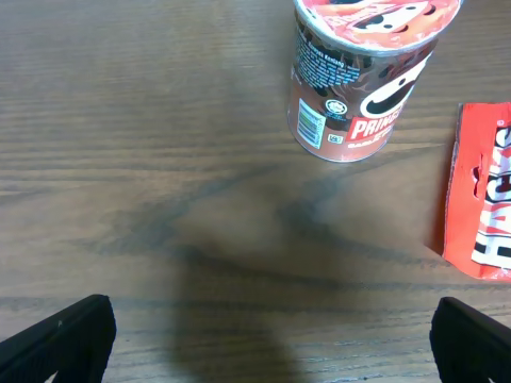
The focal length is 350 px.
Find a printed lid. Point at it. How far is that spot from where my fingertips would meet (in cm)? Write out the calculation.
Where the fingertips would meet: pixel (266, 314), depth ≈ 9.5 cm
Printed lid: pixel (377, 26), depth ≈ 12.9 cm
Forward = object depth − fingertip depth = 12.9 − 9.5 = 3.4 cm
Right of the fingertips ≈ 4.1 cm
Down from the fingertips ≈ -9.6 cm
Straight-line distance = √(forward² + right² + down²) = √(3.4² + 4.1² + (-9.6)²) = 11.0 cm
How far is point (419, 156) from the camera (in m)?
0.217
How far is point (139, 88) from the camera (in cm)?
24.0
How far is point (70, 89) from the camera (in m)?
0.242
